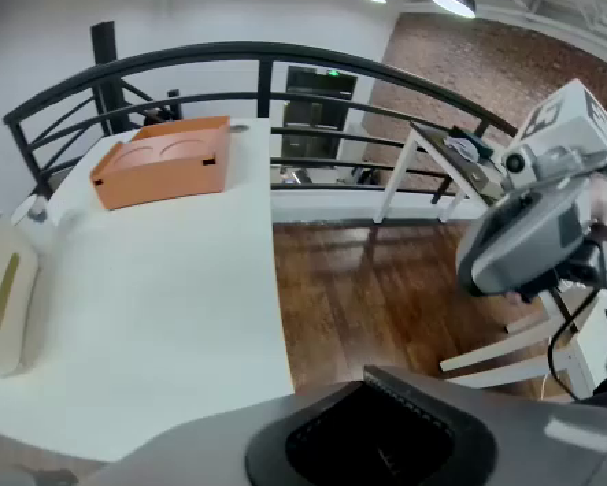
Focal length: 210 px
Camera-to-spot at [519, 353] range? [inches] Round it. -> around 31 inches
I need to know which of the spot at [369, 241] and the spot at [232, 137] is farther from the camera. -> the spot at [369, 241]
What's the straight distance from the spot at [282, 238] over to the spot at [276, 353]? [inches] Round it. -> around 45 inches
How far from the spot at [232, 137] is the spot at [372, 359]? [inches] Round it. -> around 42 inches
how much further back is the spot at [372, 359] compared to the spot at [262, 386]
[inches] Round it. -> around 27 inches
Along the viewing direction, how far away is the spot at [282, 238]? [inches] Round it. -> around 53 inches
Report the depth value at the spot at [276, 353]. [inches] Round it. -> around 9 inches
